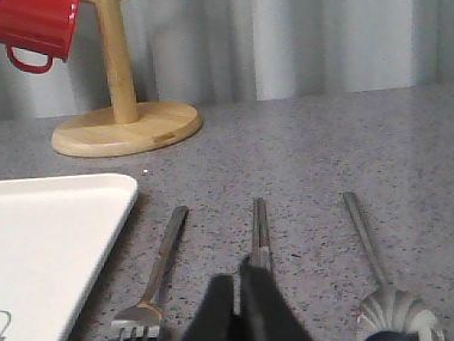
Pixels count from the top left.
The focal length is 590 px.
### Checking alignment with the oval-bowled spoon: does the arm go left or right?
right

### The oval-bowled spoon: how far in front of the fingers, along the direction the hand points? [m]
0.114 meters

